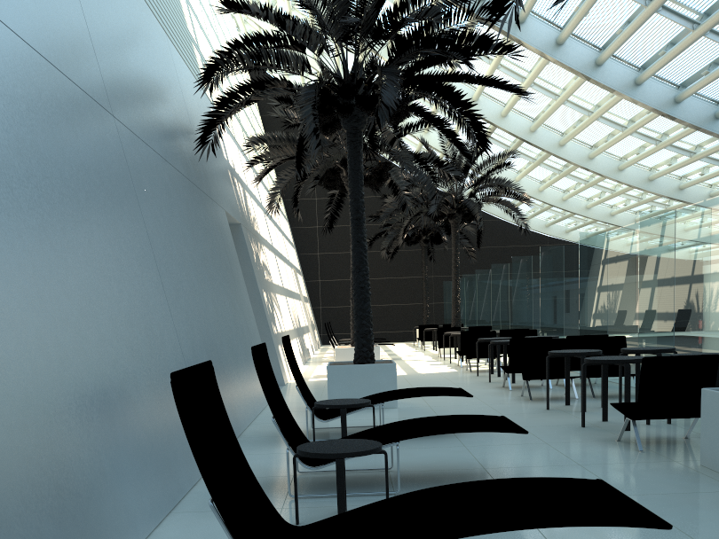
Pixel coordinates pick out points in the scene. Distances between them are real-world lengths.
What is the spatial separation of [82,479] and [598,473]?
4.05m

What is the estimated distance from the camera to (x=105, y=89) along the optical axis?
287 inches

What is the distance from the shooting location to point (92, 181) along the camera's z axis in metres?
5.97

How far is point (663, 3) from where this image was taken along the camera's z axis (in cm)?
1452

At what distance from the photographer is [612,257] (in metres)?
13.7

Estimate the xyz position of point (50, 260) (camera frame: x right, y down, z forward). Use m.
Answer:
(-1.79, -0.05, 4.56)

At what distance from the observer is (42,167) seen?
4934 millimetres

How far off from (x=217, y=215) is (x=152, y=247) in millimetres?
5241

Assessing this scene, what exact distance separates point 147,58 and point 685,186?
1804 centimetres

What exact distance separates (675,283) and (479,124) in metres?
3.53

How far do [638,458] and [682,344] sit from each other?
4.62m

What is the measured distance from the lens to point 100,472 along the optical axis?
14.0ft

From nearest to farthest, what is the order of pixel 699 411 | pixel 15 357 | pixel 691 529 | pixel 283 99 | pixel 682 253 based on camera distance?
pixel 15 357
pixel 691 529
pixel 699 411
pixel 682 253
pixel 283 99

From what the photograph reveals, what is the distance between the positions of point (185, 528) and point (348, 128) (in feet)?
25.8

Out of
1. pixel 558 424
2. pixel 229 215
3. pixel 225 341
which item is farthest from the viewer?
pixel 229 215

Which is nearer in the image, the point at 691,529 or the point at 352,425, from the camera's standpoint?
the point at 691,529

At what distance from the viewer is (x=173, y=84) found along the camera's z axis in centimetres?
1171

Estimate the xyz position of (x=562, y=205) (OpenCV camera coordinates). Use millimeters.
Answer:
(7592, -2327, 29949)

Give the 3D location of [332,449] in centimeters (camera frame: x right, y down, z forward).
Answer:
(-17, 113, 477)

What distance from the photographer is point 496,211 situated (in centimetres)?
3604

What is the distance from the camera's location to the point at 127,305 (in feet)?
19.2

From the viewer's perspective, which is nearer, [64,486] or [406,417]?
[64,486]

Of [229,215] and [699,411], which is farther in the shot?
[229,215]
